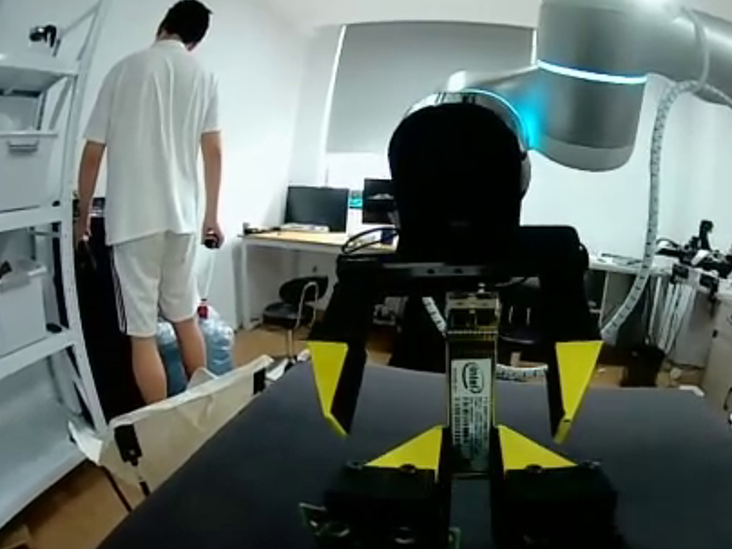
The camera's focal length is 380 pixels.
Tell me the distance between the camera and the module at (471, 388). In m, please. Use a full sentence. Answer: The module at (471, 388) lies at roughly 0.11 m from the camera.
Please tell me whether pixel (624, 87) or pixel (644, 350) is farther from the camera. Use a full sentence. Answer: Comparing how far pixel (624, 87) and pixel (644, 350) are from the camera, the farther is pixel (644, 350).
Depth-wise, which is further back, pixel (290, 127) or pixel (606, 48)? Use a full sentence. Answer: Of pixel (290, 127) and pixel (606, 48), the camera is farther from pixel (290, 127).
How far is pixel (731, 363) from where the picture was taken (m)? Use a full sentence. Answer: Looking through the camera, pixel (731, 363) is about 1.15 m away.
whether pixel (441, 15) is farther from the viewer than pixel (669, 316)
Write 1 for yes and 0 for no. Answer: 1
